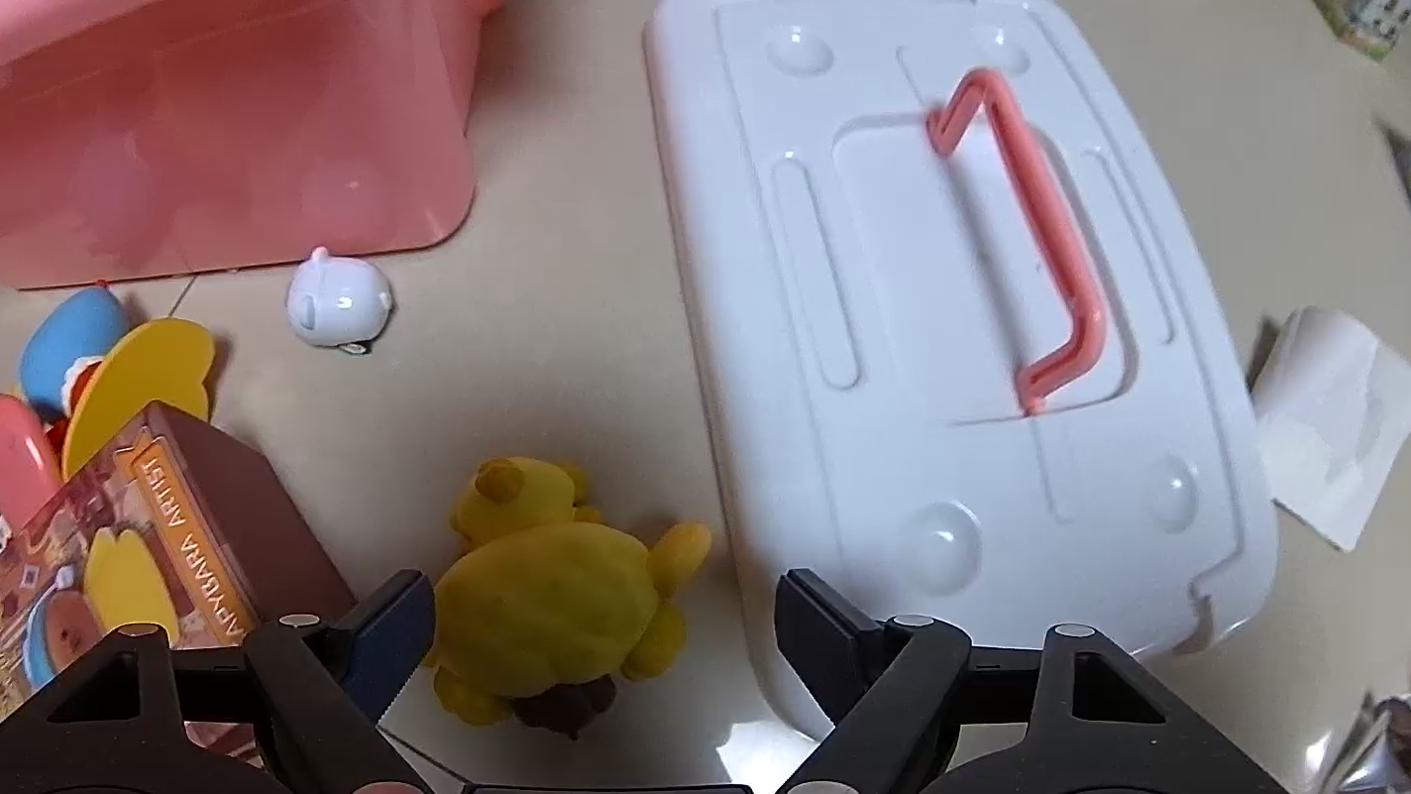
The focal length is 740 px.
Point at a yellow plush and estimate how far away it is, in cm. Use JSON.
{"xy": [551, 600], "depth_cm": 16.3}
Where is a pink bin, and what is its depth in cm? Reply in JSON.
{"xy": [171, 32], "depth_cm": 11.9}
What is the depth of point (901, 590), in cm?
18.1
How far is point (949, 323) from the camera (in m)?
0.21
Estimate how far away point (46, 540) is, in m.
0.15
